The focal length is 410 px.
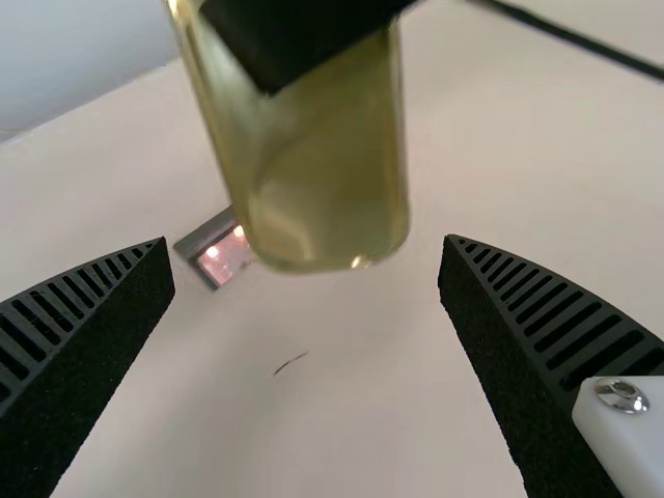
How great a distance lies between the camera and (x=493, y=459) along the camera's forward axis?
20.9 cm

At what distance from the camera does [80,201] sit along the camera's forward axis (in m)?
0.312

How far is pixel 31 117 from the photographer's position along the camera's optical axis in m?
0.392

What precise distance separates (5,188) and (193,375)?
23.5 centimetres

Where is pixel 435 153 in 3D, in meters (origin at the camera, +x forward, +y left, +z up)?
(0.324, -0.083, 0.072)

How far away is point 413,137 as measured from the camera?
1.099ft

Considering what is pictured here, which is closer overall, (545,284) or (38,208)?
(545,284)

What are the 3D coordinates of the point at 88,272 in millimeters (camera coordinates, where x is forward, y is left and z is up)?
(103, 62, -8)

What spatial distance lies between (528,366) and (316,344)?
17.8 cm

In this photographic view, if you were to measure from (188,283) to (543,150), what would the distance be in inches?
11.35

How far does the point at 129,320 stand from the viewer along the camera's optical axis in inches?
4.14

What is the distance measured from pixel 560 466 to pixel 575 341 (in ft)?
0.075

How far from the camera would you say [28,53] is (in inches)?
14.24

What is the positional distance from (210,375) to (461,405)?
14.4cm

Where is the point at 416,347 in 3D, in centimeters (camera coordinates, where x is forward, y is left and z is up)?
(24.1, -5.0, -6.2)

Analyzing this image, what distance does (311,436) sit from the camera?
0.712 ft

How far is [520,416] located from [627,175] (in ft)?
0.997

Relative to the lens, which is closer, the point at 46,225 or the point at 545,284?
the point at 545,284

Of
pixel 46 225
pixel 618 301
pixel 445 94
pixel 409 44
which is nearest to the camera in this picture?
pixel 618 301

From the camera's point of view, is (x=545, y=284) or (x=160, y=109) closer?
(x=545, y=284)

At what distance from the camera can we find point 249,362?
23.9cm

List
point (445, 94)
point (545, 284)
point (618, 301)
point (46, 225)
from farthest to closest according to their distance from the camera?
point (445, 94)
point (46, 225)
point (618, 301)
point (545, 284)

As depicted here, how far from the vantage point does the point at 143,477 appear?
0.685ft
